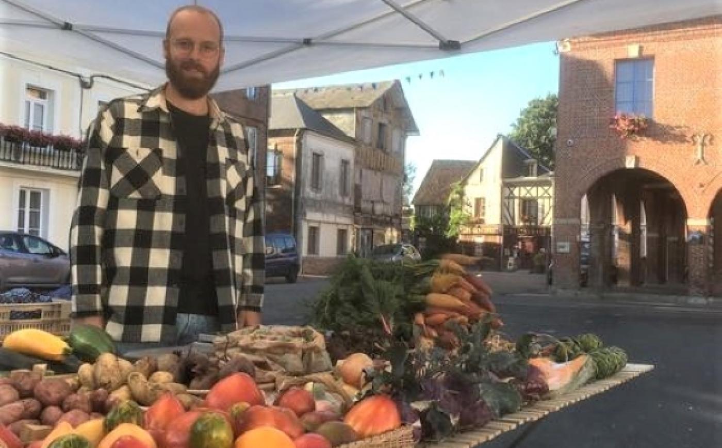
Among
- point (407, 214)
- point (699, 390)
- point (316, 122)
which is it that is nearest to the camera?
point (699, 390)

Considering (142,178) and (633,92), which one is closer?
(142,178)

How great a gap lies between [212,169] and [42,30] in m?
2.86

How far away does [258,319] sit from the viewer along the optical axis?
10.7ft

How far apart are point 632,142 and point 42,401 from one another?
24.9 meters

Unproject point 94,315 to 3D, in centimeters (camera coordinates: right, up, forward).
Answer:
(-102, -35, 282)

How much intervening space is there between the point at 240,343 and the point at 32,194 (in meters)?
23.2

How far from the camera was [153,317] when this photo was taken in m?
2.93

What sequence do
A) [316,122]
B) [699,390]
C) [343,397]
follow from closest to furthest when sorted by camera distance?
[343,397], [699,390], [316,122]

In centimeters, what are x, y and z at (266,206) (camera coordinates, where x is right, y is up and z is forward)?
(-481, 88, 3762)

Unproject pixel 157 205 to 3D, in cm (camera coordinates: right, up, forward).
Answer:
(-81, 8, 294)

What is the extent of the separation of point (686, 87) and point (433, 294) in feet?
76.6

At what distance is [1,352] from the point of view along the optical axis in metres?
2.41

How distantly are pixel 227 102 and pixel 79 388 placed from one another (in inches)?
1194

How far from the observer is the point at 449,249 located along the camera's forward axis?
449 cm

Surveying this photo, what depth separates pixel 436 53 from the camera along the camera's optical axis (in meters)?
5.25

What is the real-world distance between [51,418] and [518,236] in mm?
52874

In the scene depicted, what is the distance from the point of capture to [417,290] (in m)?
3.63

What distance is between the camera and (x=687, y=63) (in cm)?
2392

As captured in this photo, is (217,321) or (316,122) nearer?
(217,321)

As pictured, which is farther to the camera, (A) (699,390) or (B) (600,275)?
(B) (600,275)

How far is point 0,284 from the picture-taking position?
1611 centimetres

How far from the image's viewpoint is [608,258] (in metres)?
26.4
